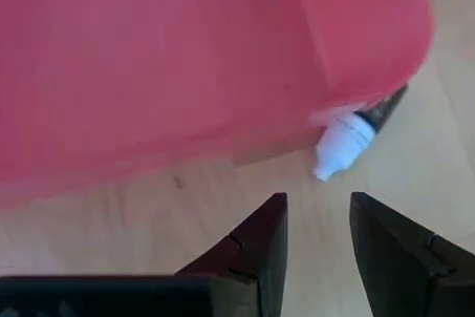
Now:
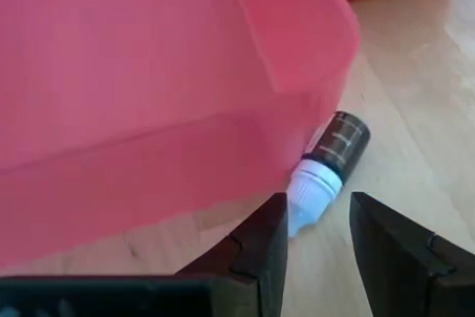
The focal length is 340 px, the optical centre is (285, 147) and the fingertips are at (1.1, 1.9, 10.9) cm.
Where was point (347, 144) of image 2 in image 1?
[385, 99]
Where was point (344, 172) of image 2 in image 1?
[378, 124]
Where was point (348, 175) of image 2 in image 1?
[381, 126]
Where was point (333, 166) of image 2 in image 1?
[370, 120]
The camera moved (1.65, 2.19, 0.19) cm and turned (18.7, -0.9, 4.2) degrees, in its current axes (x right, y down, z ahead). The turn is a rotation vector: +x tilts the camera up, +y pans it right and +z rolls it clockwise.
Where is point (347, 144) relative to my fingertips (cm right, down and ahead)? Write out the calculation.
Same point in image 1: (385, 99)
Lens distortion: small
With the camera's turn undone = (385, 99) rotated by (-18.7, 0.9, -4.2) degrees = (392, 203)
Disparity in y = 203 - 144 = 59 px
Pixels from centre = 203 - 147 = 56 px
Depth = (focal length * move down - pixels from centre * move ahead) / disparity = (340 * 2.19 - 56 * 0.19) / 59 = (744.6 - 10.64) / 59 = 733.96 / 59 = 12.4 cm
Right of the camera = (x - centre x) * depth / focal length = (347 - 285) * 12.4 / 340 = 2.3 cm
Down from the camera = (y - centre y) * depth / focal length = (144 - 147) * 12.4 / 340 = -0.1 cm
Offset = (right, down, depth) - fingertips = (2.3, -0.1, 12.4) - (1.1, 1.9, 10.9) = (1.2, -2.0, 1.5) cm
Between the fingers? no
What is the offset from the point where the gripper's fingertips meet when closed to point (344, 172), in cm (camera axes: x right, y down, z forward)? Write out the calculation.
Same point in image 1: (378, 124)
Lens distortion: small
With the camera's turn undone = (378, 124) rotated by (-18.7, 0.9, -4.2) degrees = (389, 230)
Disparity in y = 230 - 172 = 58 px
Pixels from centre = 230 - 147 = 83 px
Depth = (focal length * move down - pixels from centre * move ahead) / disparity = (340 * 2.19 - 83 * 0.19) / 58 = (744.6 - 15.77) / 58 = 728.83 / 58 = 12.6 cm
Right of the camera = (x - centre x) * depth / focal length = (344 - 285) * 12.6 / 340 = 2.2 cm
Down from the camera = (y - centre y) * depth / focal length = (172 - 147) * 12.6 / 340 = 0.9 cm
Offset = (right, down, depth) - fingertips = (2.2, 0.9, 12.6) - (1.1, 1.9, 10.9) = (1.1, -1.0, 1.7) cm
Between the fingers? no
